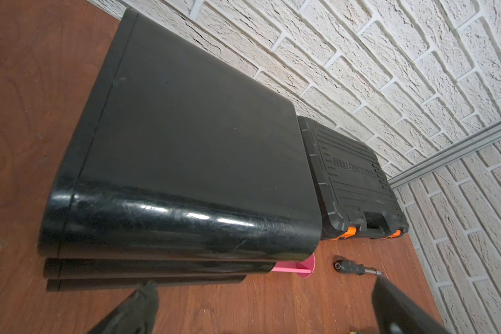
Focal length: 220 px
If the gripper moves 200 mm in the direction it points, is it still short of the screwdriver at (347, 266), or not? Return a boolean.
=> True
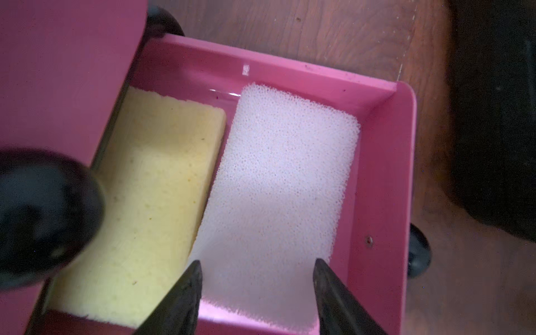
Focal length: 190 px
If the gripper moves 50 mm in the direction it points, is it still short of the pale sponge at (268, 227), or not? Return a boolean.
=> False
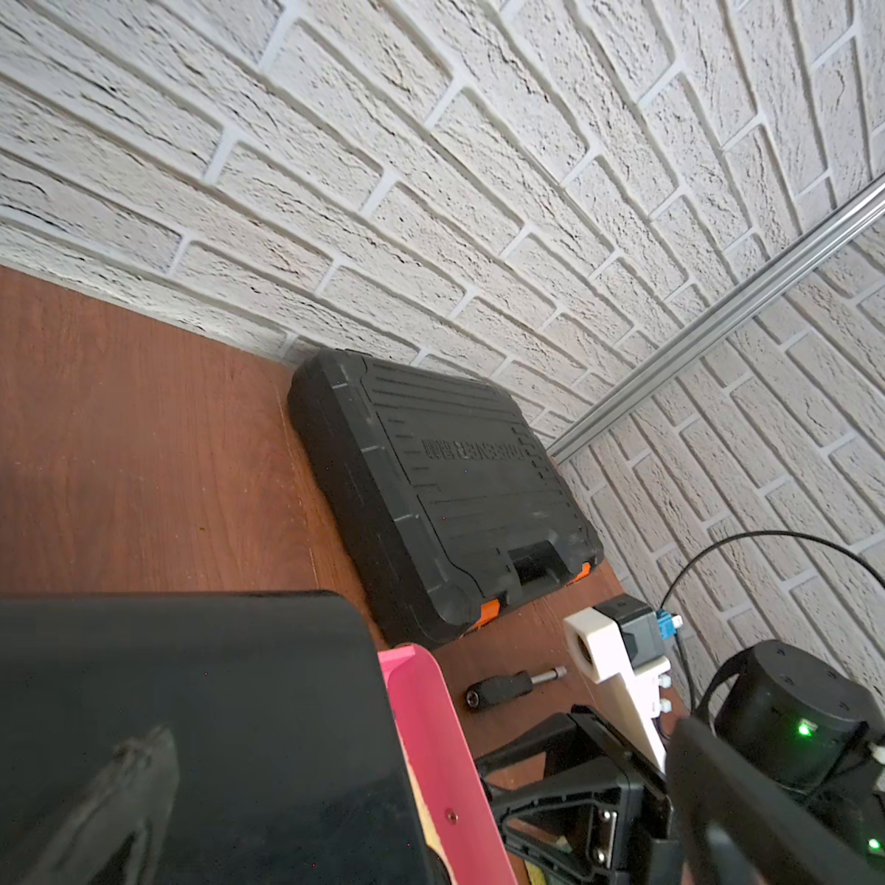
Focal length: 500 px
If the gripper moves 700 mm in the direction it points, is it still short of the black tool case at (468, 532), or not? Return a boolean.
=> False
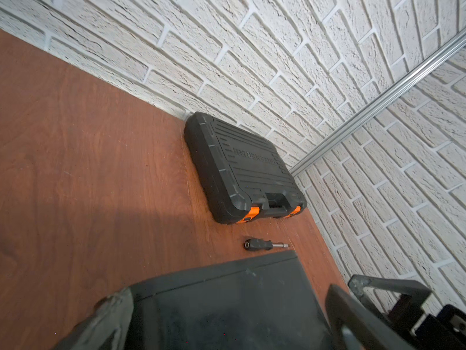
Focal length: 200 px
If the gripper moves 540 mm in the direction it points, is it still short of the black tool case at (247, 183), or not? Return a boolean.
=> False
